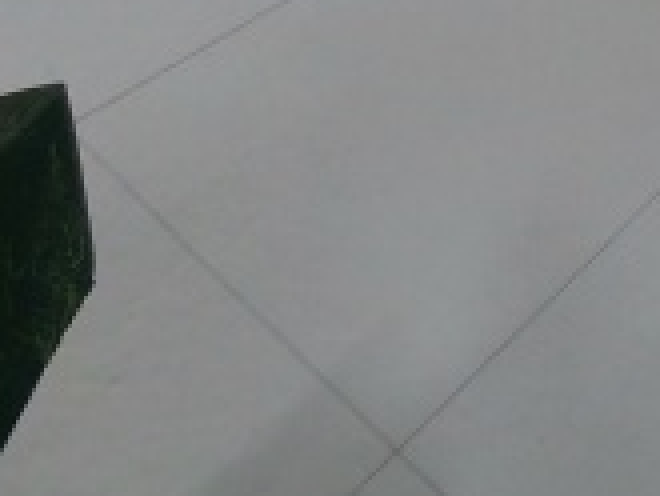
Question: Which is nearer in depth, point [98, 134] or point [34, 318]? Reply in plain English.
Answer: That would be point [34, 318].

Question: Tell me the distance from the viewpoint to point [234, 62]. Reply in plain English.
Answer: I'd estimate 18.3 cm.

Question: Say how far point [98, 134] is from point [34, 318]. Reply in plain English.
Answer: Just about 8.8 cm.

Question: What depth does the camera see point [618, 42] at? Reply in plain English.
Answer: Around 19.1 cm.

